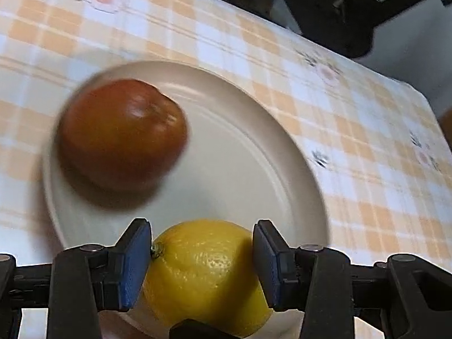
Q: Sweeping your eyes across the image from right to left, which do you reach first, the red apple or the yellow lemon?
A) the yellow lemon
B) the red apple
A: A
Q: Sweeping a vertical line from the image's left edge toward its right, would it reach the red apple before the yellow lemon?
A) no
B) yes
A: B
